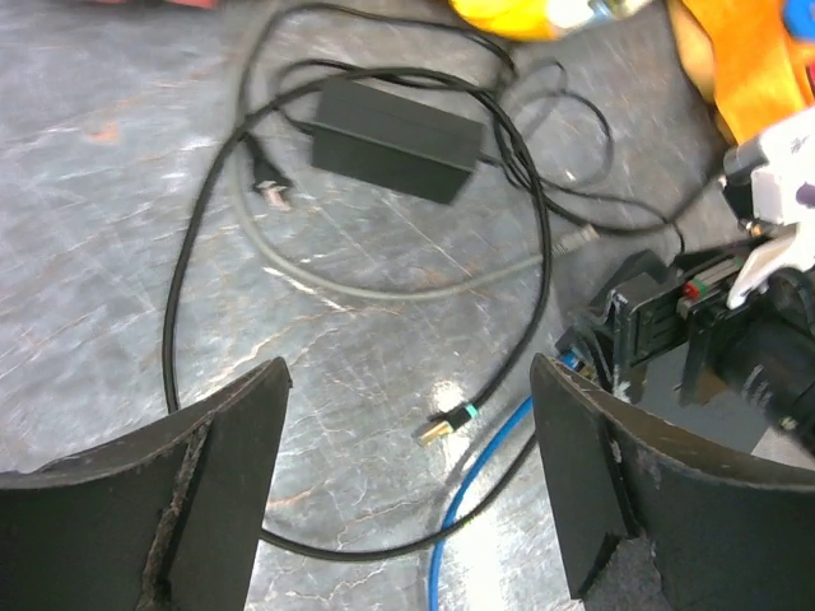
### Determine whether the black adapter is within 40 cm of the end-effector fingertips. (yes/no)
Yes.

